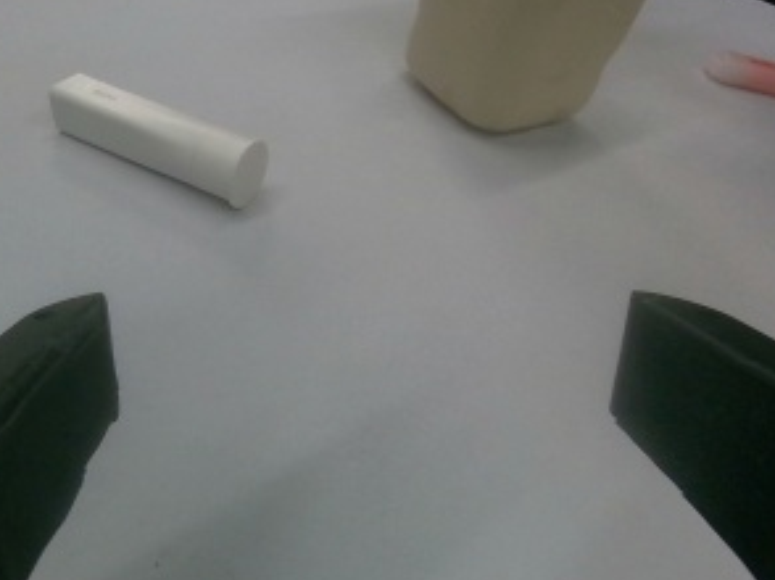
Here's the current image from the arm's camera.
Query: I need the width of the white cylinder @ (x=156, y=138). Report lengths in m. Just the number.
Result: 0.025
Query: Give me the range from the camera to the white cylinder @ (x=156, y=138). Report lengths in m. Just the number.
Result: 0.210
Query: Camera distance of the cup @ (x=528, y=38) in m? Just the number.
Result: 0.238
